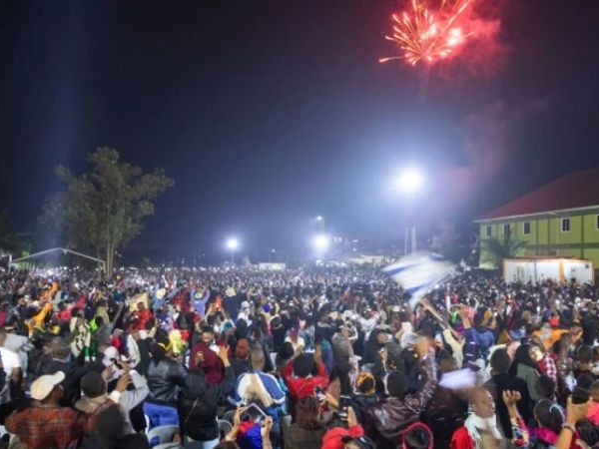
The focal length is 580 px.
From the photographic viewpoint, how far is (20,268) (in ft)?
144

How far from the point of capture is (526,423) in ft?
18.7

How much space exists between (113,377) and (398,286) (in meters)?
16.8

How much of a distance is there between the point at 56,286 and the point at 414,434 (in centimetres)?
1713

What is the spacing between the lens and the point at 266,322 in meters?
11.0

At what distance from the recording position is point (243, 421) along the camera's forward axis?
15.6ft

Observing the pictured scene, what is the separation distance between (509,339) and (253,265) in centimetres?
5415

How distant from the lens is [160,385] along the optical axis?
20.3 feet

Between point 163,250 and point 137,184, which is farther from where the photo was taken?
point 163,250

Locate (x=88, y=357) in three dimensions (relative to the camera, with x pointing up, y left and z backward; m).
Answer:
(-2.23, 3.50, -10.08)

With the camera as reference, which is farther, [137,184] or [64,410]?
[137,184]

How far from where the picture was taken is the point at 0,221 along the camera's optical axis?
67790 mm

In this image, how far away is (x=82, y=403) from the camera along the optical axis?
4600mm

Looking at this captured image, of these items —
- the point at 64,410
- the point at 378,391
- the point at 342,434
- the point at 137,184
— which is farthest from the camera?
the point at 137,184

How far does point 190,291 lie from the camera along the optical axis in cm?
1897

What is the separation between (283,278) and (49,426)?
29.3 metres

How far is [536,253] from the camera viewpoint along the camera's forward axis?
3817 cm

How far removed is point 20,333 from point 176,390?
5.25m

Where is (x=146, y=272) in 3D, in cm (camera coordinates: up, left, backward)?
(-359, 1124, -4426)

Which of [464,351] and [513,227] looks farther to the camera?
[513,227]

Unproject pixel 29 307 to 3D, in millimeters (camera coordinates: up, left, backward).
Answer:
(-1765, 5677, -12878)

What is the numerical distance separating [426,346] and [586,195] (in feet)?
110

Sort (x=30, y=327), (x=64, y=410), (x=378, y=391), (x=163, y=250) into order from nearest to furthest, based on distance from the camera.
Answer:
(x=64, y=410)
(x=378, y=391)
(x=30, y=327)
(x=163, y=250)
